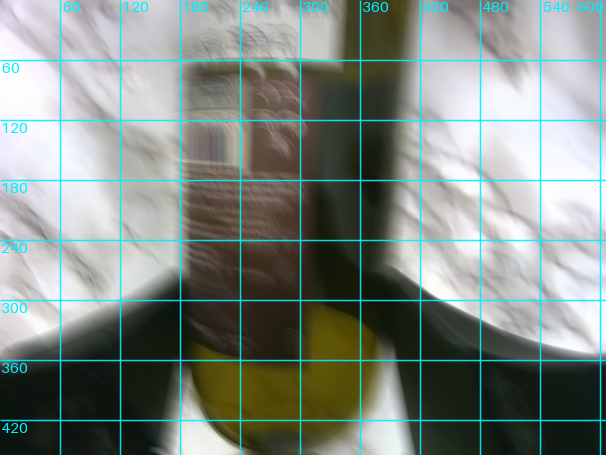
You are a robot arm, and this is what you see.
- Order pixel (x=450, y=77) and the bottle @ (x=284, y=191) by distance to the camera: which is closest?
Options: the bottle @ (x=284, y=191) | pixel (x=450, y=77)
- the bottle @ (x=284, y=191)
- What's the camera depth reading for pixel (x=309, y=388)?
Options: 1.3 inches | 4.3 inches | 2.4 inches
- 4.3 inches
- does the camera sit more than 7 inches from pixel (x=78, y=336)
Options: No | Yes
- No
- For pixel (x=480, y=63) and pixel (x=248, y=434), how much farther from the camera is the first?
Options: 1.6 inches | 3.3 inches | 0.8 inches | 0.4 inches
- 3.3 inches
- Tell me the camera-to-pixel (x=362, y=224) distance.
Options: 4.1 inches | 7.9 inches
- 4.1 inches
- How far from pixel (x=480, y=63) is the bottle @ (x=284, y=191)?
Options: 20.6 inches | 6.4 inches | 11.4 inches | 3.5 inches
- 6.4 inches
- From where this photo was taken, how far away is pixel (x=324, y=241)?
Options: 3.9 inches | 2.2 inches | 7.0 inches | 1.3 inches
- 3.9 inches
